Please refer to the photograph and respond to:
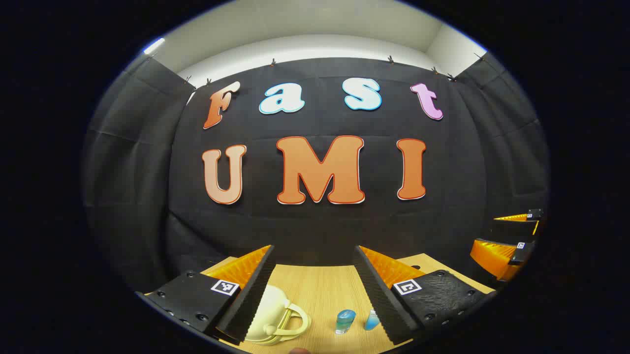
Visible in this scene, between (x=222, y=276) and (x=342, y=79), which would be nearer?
(x=222, y=276)

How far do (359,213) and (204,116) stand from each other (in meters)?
1.170

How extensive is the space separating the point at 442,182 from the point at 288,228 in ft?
2.898

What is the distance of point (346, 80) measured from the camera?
0.730 metres

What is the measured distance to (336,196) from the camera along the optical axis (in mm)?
724

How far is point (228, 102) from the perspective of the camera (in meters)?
0.774

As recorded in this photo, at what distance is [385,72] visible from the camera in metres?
0.717

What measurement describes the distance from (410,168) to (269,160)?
699 mm

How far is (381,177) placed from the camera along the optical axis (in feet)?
2.357

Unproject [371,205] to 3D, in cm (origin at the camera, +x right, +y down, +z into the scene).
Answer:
(28.2, 14.3, 72.8)

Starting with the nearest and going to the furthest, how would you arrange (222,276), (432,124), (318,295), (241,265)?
(222,276) < (241,265) < (318,295) < (432,124)

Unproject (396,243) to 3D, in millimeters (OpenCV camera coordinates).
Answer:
(438, 388, 696)

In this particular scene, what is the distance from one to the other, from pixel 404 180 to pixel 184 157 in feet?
4.239

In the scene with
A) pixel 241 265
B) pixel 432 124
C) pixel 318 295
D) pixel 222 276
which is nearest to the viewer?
pixel 222 276

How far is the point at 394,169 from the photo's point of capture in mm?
713

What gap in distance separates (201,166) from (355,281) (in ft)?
3.461

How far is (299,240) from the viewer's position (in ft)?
2.452

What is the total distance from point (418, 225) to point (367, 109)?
2.461 ft

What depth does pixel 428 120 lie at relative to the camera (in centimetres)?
68.7

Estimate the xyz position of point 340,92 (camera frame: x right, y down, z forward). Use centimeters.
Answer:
(14.2, -54.2, 73.5)

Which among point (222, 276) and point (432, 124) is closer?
point (222, 276)

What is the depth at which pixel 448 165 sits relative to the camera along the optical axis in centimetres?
66.5

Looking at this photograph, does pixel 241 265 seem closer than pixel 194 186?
Yes
